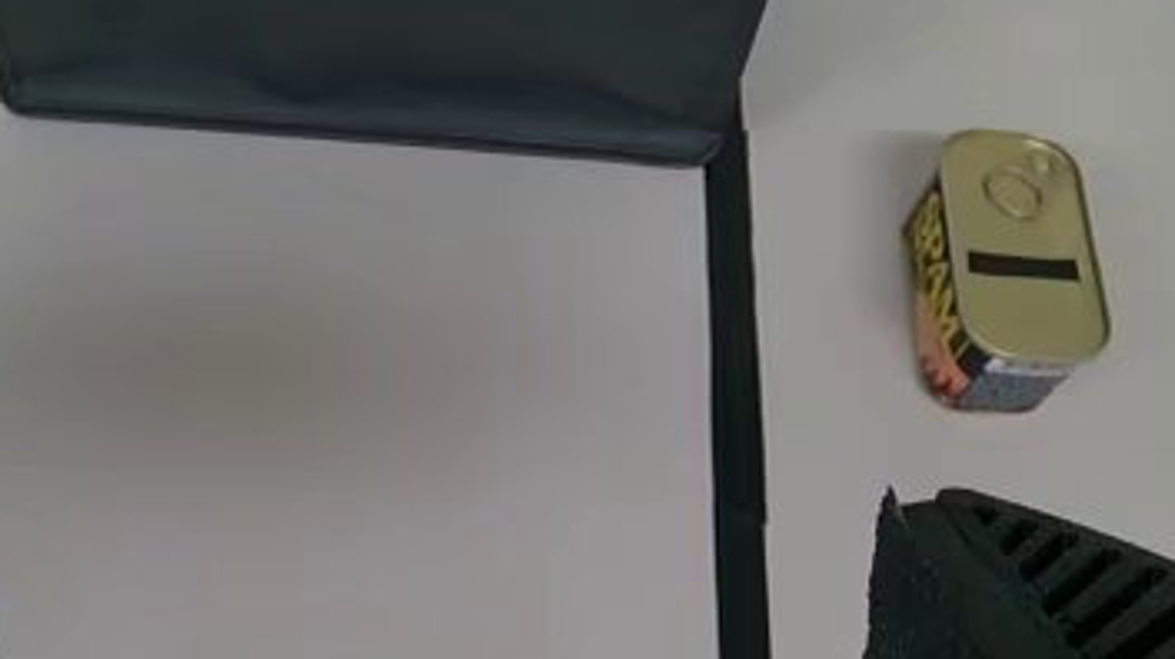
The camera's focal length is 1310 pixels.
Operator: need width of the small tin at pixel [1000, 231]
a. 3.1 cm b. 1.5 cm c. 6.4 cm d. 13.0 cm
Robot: c. 6.4 cm
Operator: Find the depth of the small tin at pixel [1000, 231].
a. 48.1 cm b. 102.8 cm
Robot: a. 48.1 cm
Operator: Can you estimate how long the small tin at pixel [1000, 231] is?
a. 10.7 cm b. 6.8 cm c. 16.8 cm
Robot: a. 10.7 cm
